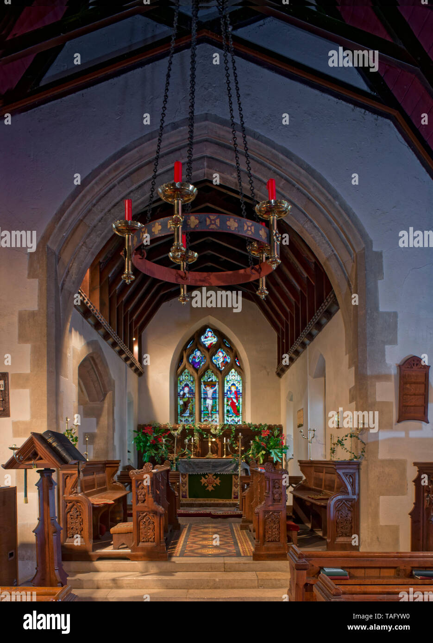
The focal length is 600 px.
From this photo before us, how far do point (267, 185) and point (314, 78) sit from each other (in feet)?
12.0

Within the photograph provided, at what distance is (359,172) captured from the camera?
6.77 meters

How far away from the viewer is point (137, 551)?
6.00 m

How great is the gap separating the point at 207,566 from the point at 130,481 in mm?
4108

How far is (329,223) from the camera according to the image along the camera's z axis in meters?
6.82

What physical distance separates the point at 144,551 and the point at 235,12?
5.92m

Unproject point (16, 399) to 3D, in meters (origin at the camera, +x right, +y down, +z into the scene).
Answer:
(-2.09, 0.82, 6.30)

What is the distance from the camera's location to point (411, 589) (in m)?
2.80

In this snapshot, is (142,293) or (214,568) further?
(142,293)

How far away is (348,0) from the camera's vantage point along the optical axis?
5.79 m

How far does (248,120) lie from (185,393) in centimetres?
942

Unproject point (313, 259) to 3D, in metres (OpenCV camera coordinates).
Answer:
(1.46, -0.93, 9.07)

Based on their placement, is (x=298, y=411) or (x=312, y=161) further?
(x=298, y=411)

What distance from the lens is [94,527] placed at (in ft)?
23.5

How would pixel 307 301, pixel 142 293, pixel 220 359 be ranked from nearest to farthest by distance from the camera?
1. pixel 307 301
2. pixel 142 293
3. pixel 220 359

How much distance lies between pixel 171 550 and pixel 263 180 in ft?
14.2

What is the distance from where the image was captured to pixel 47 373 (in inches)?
251

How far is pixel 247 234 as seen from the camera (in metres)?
4.12

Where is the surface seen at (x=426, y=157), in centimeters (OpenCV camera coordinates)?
(232, -181, 667)

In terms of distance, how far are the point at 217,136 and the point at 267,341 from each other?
8554 millimetres

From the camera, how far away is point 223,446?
13.6 metres

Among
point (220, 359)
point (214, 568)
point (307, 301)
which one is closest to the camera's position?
point (214, 568)

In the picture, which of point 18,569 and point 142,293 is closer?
point 18,569
